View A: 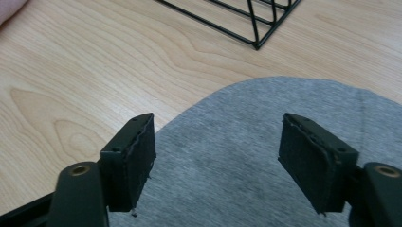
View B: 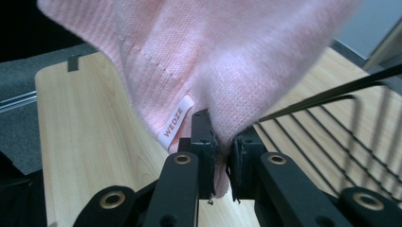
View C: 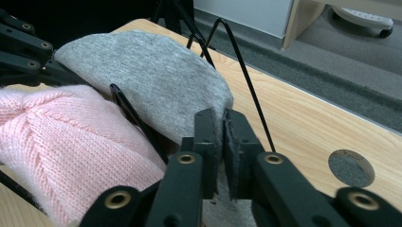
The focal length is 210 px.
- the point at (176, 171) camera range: 63 millimetres.
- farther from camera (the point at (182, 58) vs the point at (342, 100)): The point at (342, 100).
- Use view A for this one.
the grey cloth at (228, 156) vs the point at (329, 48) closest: The grey cloth at (228, 156).
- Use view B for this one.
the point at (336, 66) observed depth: 430 millimetres.
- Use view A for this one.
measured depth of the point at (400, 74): 170 millimetres.
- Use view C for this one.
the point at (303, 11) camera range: 1271 millimetres.
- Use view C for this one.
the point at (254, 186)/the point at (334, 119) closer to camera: The point at (254, 186).
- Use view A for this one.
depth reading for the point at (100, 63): 182 millimetres.
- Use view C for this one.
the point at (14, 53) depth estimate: 163 millimetres.
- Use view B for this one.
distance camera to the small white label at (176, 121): 137 millimetres.
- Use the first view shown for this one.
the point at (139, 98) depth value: 163 millimetres.
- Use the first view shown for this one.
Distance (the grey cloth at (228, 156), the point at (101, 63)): 136 millimetres.
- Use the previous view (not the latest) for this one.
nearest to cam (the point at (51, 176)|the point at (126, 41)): The point at (126, 41).
